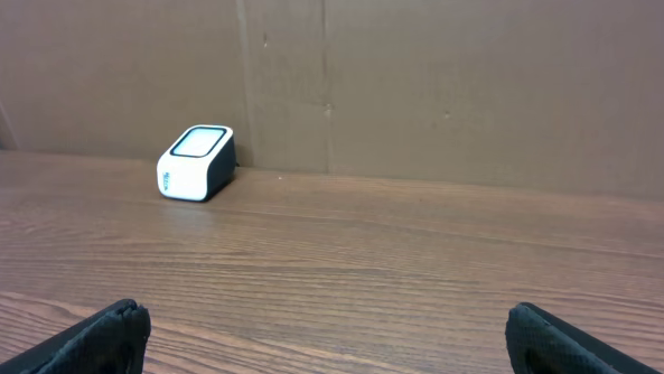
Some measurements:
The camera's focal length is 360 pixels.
Q1. From the camera's viewpoint, is point (33, 101) closer in than point (642, 81)?
A1. no

Q2. how far point (415, 360) from point (33, 101)
In cm, please. Digits only.
A2. 93.3

Q3. How much larger is the depth of point (304, 46) than that of point (176, 277), in cm? Digits only.
A3. 17.4

Q4. Is it more than 30 centimeters from the camera to point (451, 223)?
A4. yes

Q5. How far away from the viewer does point (55, 72) sit, in cm? Digits only.
A5. 73.9

Q6. How far back from the lens is point (415, 360), in cm? Digits only.
A6. 29.9

Q7. Estimate, in the real 3D scene, the distance from point (451, 223) to point (304, 46). In cm, please. Digits only.
A7. 35.3

